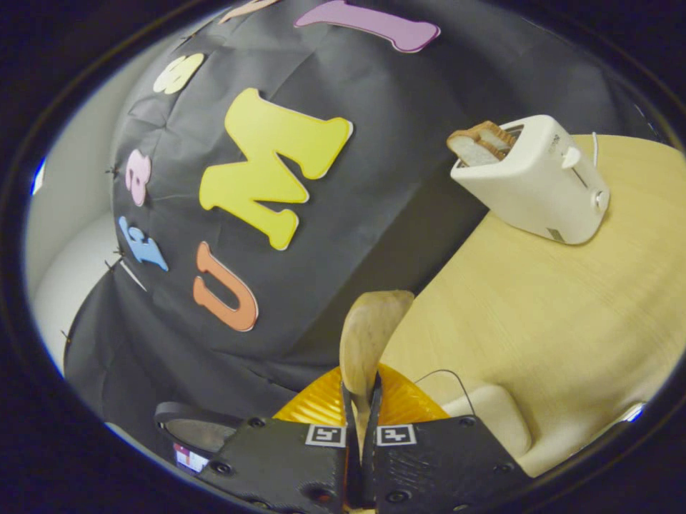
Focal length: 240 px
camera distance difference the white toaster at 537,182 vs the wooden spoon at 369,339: 2.8 inches
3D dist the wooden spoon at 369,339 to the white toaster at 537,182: 10.1 inches
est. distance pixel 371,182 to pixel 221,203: 15.2 inches
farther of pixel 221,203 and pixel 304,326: pixel 304,326
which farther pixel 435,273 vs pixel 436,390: pixel 435,273
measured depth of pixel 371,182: 16.4 inches
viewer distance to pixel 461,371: 11.2 inches
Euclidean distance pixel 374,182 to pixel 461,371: 16.4 inches
